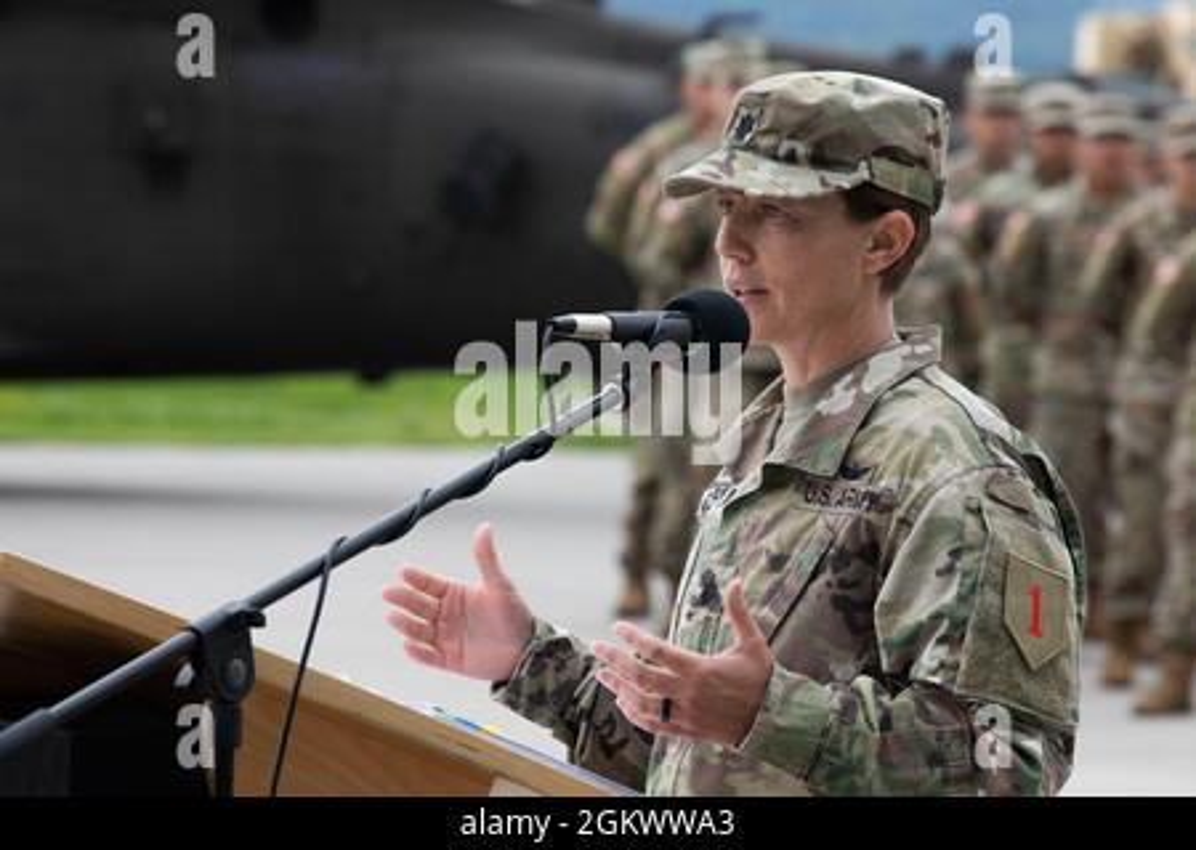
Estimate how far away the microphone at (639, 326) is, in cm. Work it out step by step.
Opposite edges: (547, 321), (749, 321)
Actual span across the line of sight ≈ 20.3 cm
Apparent span = 749 - 547 = 202 px
Focal length ≈ 3120 px
Depth = focal length * actual span / apparent span = 3120 * 20.3 / 202 = 313.5 cm
